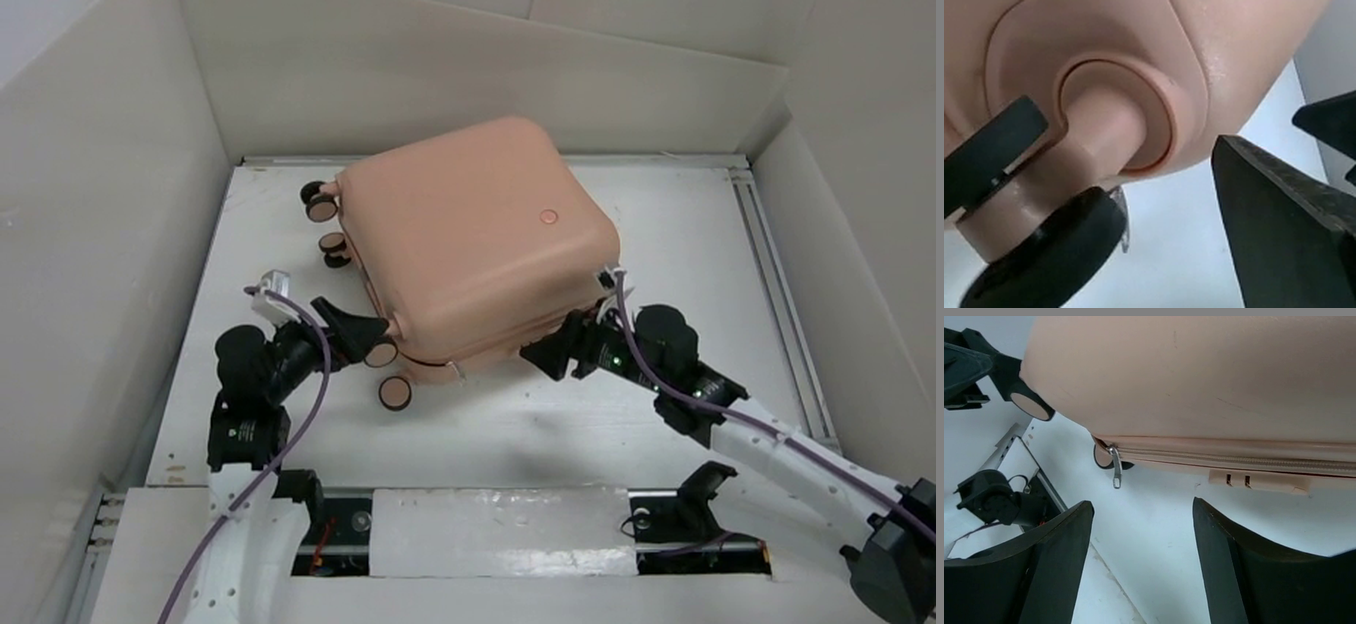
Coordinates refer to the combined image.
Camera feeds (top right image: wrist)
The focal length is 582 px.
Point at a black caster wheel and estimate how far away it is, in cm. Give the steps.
Pixel: (1039, 261)
Edge pixels: (1027, 237), (1073, 295)
Size in the image = √((1073 − 1027)² + (295 − 237)²) = 74 px
True size ≈ 1.9 cm
Depth = focal length × true size ÷ size in the image = 582 × 1.9 ÷ 74 = 14.9 cm
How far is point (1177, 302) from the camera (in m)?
0.488
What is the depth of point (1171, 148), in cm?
17.9
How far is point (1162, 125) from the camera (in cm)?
17.7
